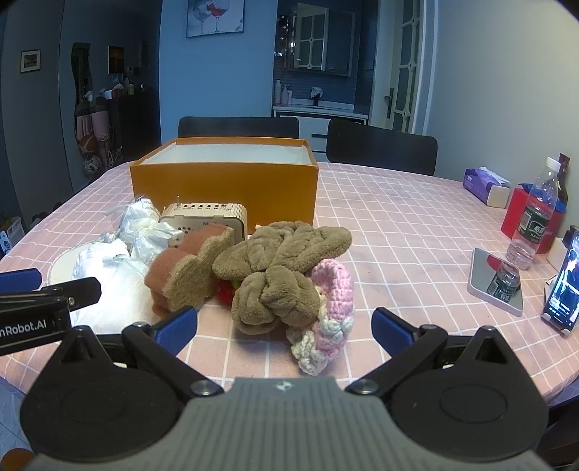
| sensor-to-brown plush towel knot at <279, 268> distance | 9.3 in |
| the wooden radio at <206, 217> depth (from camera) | 12.8 in |
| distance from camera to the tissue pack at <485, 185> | 25.8 in |
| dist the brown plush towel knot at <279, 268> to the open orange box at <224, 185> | 7.9 in |
